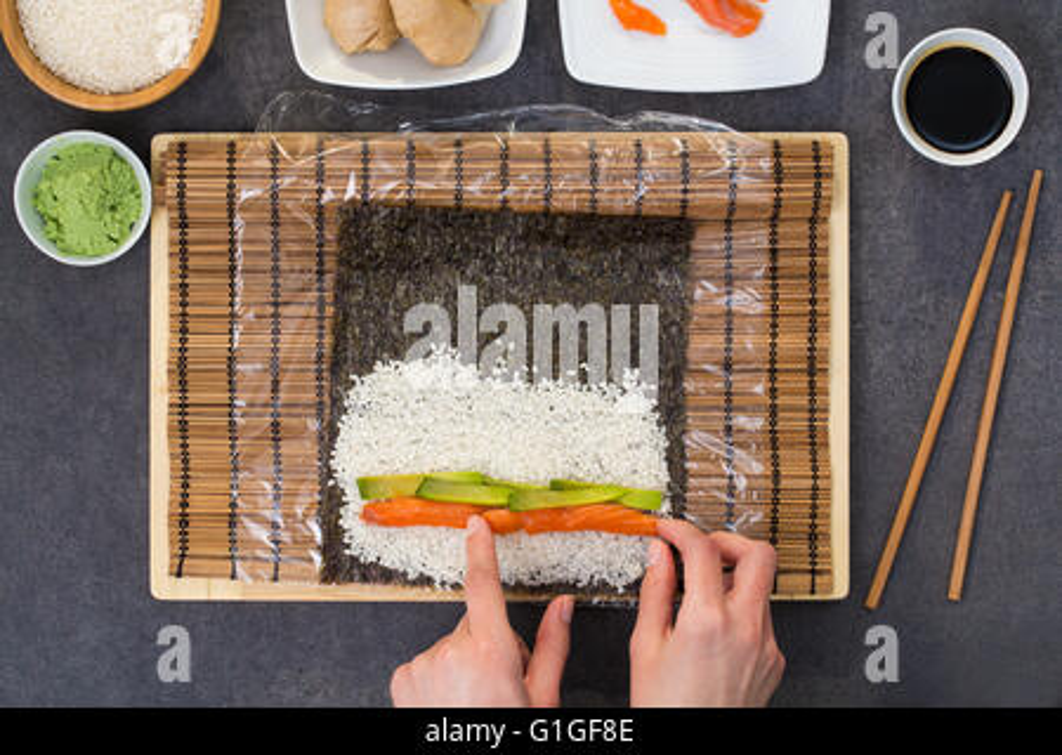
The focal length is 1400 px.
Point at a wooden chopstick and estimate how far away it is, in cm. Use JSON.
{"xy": [992, 392], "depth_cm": 75.4}
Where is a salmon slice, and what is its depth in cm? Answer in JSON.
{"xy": [510, 520], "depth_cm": 72.1}
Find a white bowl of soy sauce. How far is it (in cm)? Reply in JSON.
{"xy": [961, 97], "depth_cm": 73.8}
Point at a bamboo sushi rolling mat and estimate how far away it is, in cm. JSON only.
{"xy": [284, 331], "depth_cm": 74.2}
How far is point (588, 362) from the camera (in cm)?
74.0
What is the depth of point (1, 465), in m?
0.764
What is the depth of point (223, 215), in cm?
73.7
